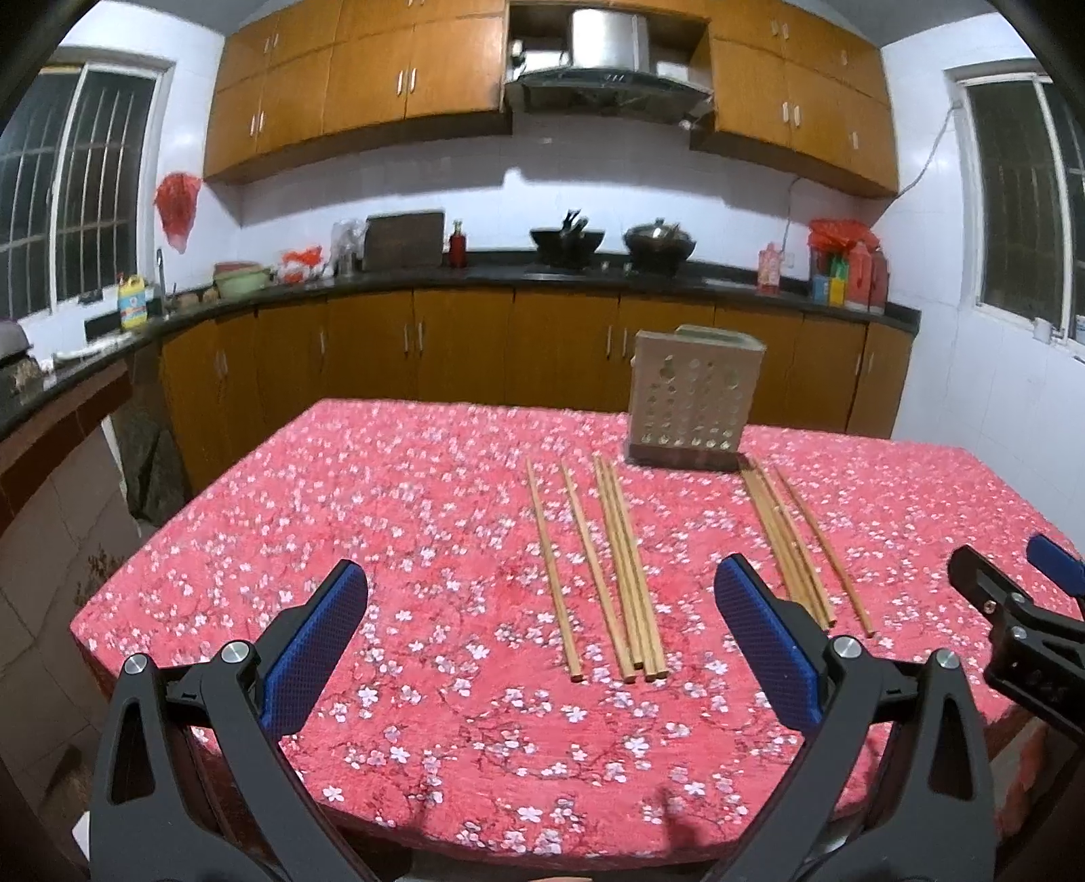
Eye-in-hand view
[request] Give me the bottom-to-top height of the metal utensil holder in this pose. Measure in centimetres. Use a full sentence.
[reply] In this pose, the height of the metal utensil holder is 14.2 centimetres.
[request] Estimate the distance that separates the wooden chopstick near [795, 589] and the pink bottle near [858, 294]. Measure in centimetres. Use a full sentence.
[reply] The straight-line distance between the wooden chopstick near [795, 589] and the pink bottle near [858, 294] is 205.3 centimetres.
